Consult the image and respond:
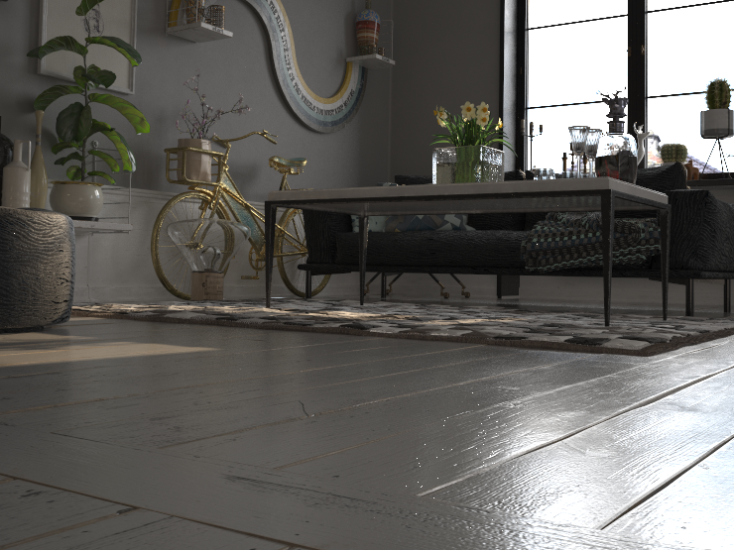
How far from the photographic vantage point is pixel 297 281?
19.2 ft

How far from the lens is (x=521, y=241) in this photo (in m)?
4.38

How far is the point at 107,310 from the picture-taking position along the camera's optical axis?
3.30 metres

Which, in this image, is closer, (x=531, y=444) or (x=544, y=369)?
(x=531, y=444)

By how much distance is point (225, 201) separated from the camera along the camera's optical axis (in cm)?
497

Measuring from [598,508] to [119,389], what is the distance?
0.85 m

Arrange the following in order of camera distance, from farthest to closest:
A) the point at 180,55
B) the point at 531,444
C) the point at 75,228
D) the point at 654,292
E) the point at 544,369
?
the point at 654,292 > the point at 180,55 > the point at 75,228 > the point at 544,369 > the point at 531,444

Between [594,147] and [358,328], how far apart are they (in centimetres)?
127

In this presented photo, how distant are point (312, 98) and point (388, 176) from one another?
3.67 ft

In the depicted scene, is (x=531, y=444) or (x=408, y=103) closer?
(x=531, y=444)

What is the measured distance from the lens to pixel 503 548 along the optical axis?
2.04 ft

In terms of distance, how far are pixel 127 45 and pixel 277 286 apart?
1.97 m

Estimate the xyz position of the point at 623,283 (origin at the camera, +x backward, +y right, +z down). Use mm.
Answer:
(-6059, 1768, 60)

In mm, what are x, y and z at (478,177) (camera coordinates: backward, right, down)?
(-3390, 433, -378)

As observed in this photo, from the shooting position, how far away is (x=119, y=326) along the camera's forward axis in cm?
274

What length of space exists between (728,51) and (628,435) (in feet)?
123

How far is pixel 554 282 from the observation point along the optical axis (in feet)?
20.8

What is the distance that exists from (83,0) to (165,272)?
1.52 meters

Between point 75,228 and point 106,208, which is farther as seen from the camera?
point 106,208

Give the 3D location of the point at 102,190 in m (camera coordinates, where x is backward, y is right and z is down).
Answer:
(-4.48, -1.35, -0.43)

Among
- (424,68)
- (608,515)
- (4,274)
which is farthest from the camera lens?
(424,68)

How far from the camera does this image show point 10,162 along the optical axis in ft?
12.6

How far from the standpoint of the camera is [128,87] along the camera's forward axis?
4.58 metres
